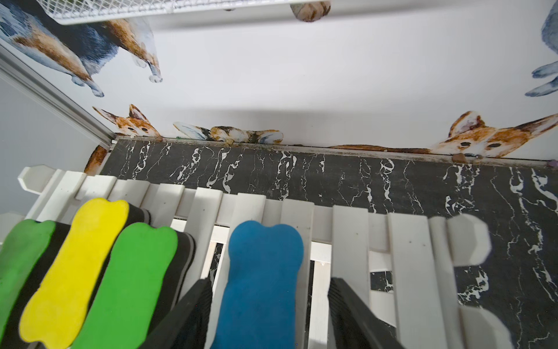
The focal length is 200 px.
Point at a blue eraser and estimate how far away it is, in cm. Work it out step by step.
Pixel: (263, 271)
Opposite edges: (226, 284), (295, 290)
Span in pixels = √((295 - 226)² + (290 - 284)²) = 69 px
Real span ≈ 3.4 cm
Distance from the camera = focal length × real span / span in pixels = 200 × 3.4 / 69 = 9.9 cm
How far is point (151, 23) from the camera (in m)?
0.310
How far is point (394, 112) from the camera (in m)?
0.365
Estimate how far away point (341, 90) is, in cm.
34.6
